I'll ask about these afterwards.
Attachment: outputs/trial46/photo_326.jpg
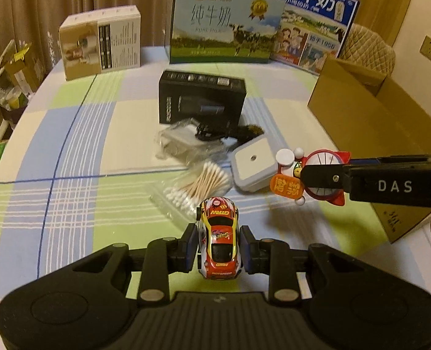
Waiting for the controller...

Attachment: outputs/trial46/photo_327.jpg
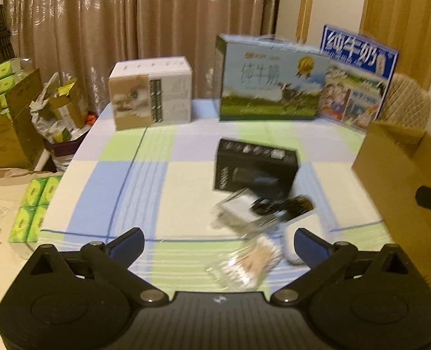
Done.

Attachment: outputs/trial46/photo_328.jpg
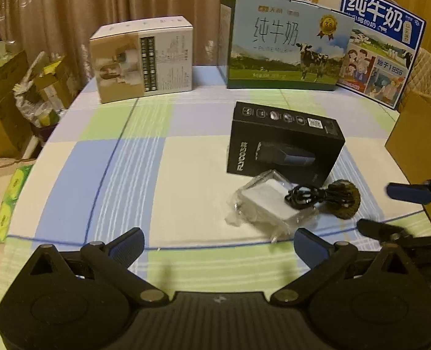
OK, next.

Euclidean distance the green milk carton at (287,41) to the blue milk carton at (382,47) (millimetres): 273
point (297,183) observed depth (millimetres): 279
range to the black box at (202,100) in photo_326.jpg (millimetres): 326
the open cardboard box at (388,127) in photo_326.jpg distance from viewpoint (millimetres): 260
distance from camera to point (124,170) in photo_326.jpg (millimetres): 295
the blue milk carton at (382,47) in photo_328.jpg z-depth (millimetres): 385
